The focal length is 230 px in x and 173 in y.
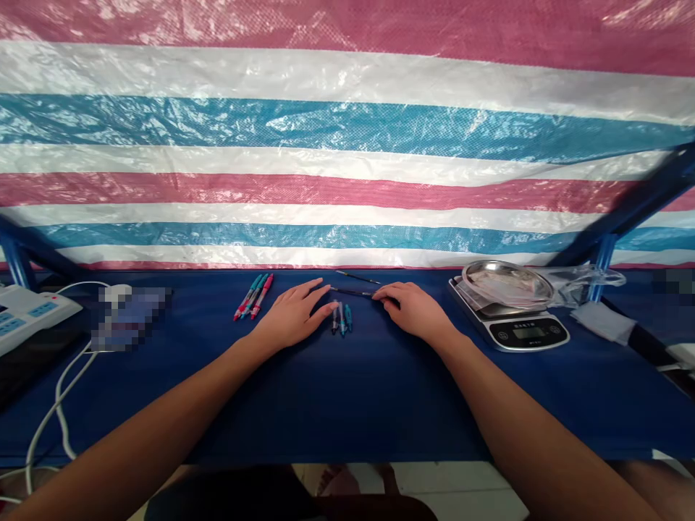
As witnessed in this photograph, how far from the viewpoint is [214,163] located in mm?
383

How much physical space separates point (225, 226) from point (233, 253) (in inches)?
3.45

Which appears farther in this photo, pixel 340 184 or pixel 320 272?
pixel 320 272

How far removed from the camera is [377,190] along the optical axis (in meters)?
0.410

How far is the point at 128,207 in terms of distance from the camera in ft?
1.441

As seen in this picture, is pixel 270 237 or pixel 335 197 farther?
pixel 270 237

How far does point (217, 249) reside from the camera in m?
0.527

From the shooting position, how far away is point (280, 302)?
40.2 centimetres

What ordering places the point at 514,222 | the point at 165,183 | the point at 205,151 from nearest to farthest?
the point at 205,151 < the point at 165,183 < the point at 514,222

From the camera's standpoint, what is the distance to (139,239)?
19.55 inches

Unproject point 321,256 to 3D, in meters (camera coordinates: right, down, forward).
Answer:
(-0.061, -0.011, 0.535)

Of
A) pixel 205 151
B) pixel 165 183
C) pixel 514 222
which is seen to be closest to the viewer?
pixel 205 151

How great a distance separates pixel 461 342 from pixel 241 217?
49.3 centimetres

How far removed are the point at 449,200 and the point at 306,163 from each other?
0.272 metres

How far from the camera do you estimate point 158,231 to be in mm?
489

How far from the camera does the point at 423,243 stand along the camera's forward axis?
515mm

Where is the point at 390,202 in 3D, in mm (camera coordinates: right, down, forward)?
(84, -149, 439)

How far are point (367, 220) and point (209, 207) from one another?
0.325 m

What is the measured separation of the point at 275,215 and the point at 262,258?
147 millimetres

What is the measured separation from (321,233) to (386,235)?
5.66 inches

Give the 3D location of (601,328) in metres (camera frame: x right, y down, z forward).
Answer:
(0.463, 0.163, 0.418)

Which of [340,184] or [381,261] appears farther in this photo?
[381,261]

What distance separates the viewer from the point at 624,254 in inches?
20.85
